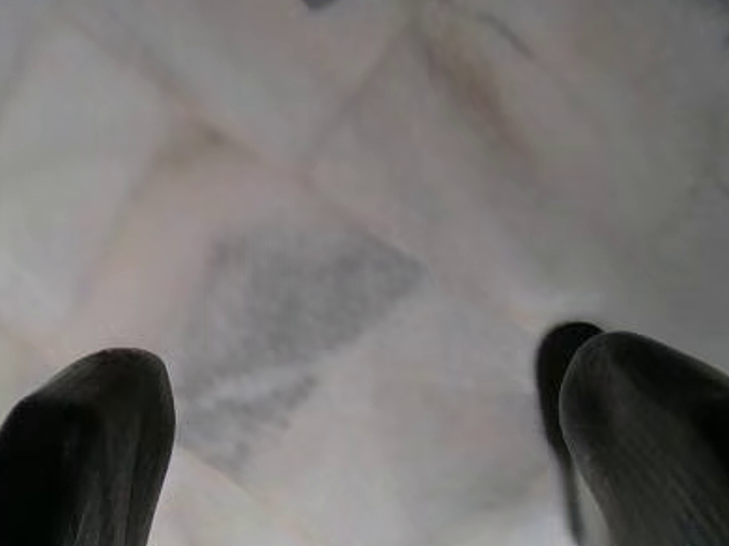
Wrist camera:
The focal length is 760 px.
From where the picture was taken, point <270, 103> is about 26 inches away.
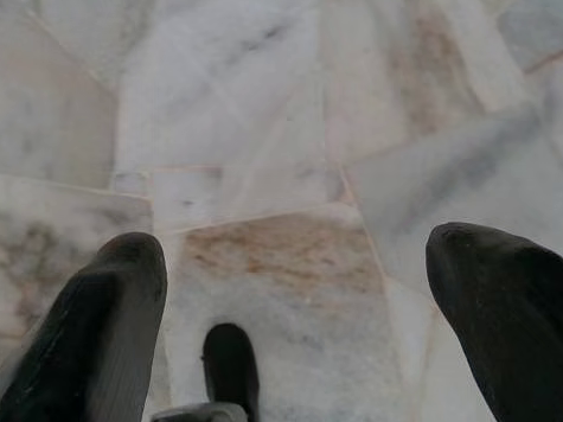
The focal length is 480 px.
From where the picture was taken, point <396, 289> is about 27 inches away.
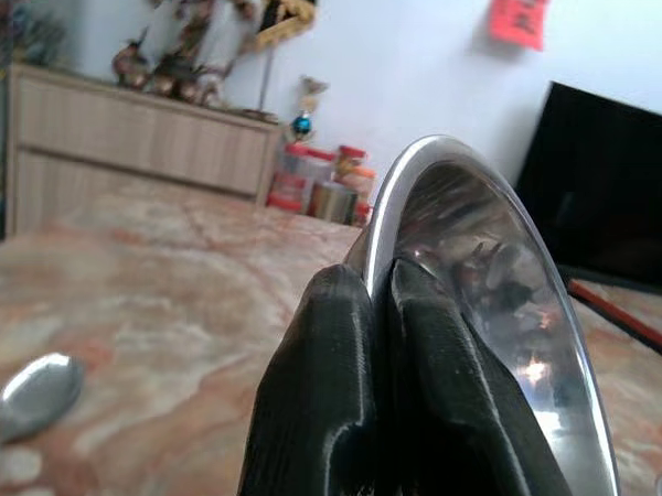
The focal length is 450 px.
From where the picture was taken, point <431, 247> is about 7 inches away.
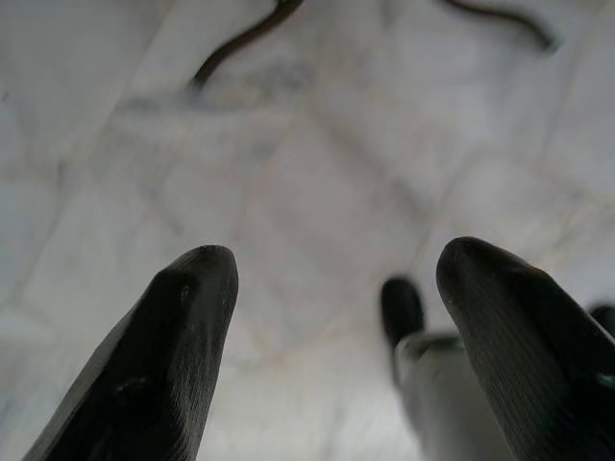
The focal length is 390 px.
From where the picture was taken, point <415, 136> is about 27 inches away.
